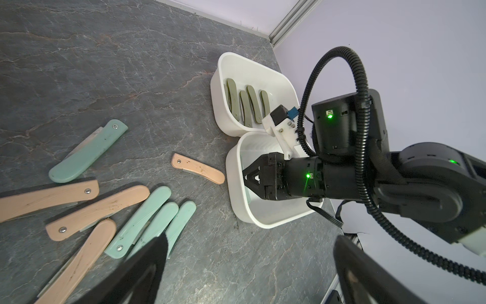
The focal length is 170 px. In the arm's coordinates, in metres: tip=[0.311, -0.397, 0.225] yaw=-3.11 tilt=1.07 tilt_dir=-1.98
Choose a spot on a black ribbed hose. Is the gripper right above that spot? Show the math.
Black ribbed hose: at (360, 164)
Going straight down, the gripper lands at: (156, 240)
Error right in the image ~ 0.111 m
Error up in the image ~ 0.062 m
Image right, in the arm's axes = (cos(yaw), sin(yaw)) = (cos(-3.11), sin(-3.11)) = (-1.000, -0.032)
Image up, in the arm's axes = (-sin(yaw), cos(yaw)) = (0.032, -1.000)
Move = error right * image right + error up * image up = 0.111 * (-1.000, -0.032) + 0.062 * (0.032, -1.000) = (-0.109, -0.066) m
New position = tip + move = (0.311, -0.397) + (-0.109, -0.066) = (0.202, -0.463) m
Length of the move = sqrt((-0.109)**2 + (-0.066)**2) = 0.127 m
Lined up (within 0.02 m)? 0.127 >= 0.02, so no
